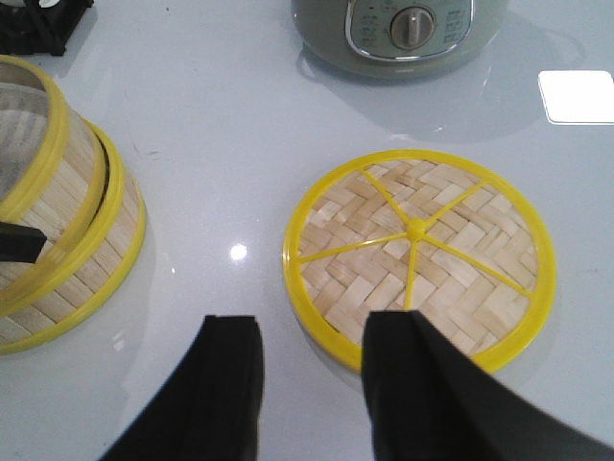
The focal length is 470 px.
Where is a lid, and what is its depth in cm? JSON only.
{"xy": [419, 254], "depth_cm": 37.0}
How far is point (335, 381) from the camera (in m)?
0.36
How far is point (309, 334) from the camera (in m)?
0.37
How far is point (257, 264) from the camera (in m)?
0.42
